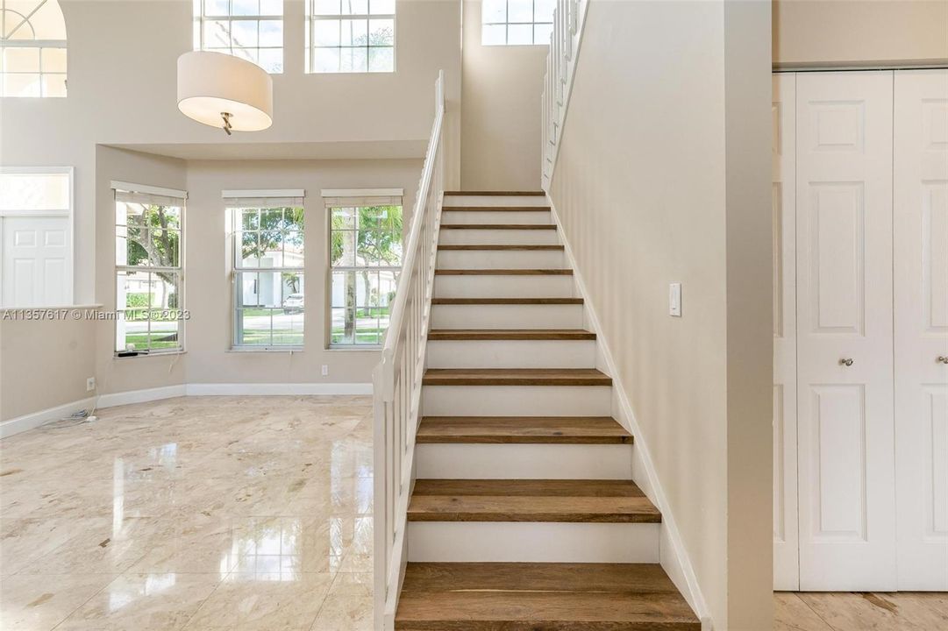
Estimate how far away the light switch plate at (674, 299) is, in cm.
161.2
